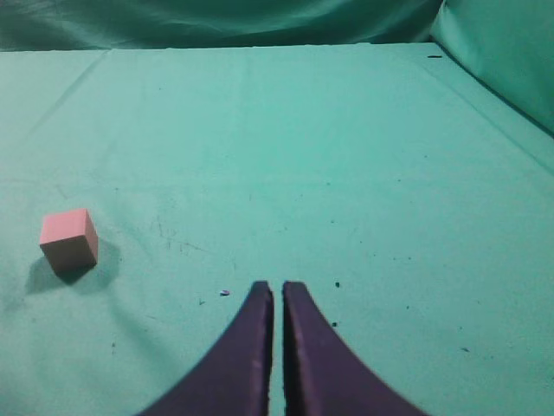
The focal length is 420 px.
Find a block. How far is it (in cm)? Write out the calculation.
Location: (67, 236)
Edges: (62, 212), (74, 269)
Size in the image = √((74 - 62)² + (269 - 212)²) = 58 px
Real size ≈ 4.2 cm
Distance = focal length × real size / size in the image = 420 × 4.2 / 58 = 30.4 cm
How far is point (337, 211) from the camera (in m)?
0.35
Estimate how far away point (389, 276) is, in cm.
29.2
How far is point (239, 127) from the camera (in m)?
0.47
